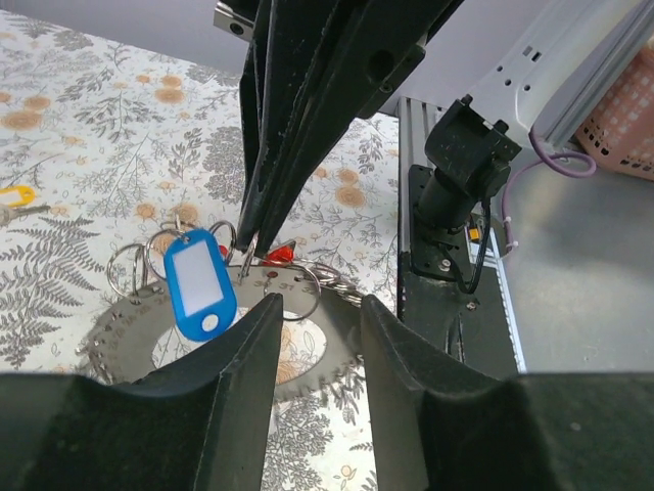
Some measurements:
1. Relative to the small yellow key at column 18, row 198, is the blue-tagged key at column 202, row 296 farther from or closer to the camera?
closer
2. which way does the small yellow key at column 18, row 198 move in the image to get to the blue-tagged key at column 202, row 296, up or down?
down
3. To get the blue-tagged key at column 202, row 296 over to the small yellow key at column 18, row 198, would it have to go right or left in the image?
left
